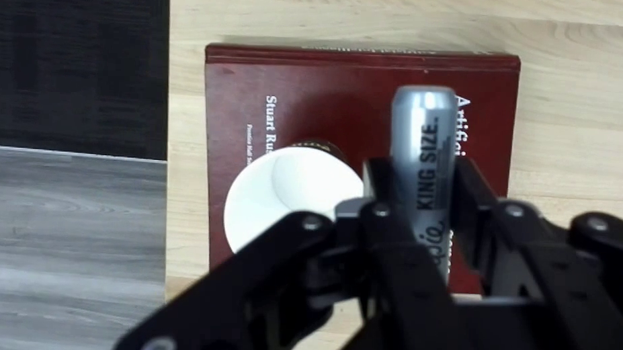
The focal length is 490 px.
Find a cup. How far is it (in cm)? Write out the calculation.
Location: (300, 178)
Edges: (224, 211), (352, 169)
Size in pixels = sqrt((352 - 224)^2 + (211 - 169)^2) = 135 px
Actual size ≈ 8.0 cm
Depth = focal length * actual size / size in pixels = 490 * 8.0 / 135 = 29.0 cm
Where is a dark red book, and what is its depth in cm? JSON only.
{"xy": [326, 87], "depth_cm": 38.2}
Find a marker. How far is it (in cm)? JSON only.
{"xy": [425, 104], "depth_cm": 15.3}
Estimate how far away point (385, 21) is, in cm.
41.0
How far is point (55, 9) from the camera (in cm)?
128.0
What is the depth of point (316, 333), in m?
0.474
